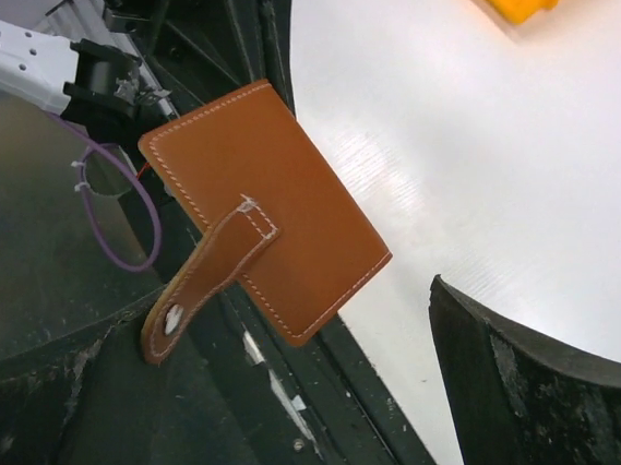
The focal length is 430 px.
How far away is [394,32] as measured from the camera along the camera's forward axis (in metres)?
0.53

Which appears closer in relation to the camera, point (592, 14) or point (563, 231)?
point (563, 231)

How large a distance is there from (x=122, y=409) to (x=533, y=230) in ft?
1.46

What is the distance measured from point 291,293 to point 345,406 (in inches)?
12.46

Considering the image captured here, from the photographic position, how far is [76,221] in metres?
0.57

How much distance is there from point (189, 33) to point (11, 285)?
1.716ft

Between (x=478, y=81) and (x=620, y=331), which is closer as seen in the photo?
(x=620, y=331)

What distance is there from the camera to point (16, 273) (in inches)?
22.67

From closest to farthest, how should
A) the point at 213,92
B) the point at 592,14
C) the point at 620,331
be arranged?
the point at 213,92
the point at 620,331
the point at 592,14

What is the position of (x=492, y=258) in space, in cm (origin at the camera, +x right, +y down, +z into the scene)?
(19.3, 2.7, 44.7)

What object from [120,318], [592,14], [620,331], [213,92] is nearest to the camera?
[120,318]

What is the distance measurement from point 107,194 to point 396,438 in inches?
18.19

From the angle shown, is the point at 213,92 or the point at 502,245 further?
the point at 502,245

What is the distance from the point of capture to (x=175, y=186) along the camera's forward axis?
0.566 ft

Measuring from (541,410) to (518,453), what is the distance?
0.60 inches

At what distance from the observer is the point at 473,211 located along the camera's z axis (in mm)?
462

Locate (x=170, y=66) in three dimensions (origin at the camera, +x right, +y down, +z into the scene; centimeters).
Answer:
(-7.2, -8.5, 22.1)

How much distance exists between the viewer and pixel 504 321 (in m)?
0.10

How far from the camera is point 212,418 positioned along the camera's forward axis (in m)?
0.48

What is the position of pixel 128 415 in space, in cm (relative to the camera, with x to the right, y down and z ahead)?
(-4.5, 4.5, 10.5)

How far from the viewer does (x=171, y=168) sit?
0.17 metres

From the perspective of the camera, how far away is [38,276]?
56.6 cm

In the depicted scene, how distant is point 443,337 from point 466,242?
0.35 metres
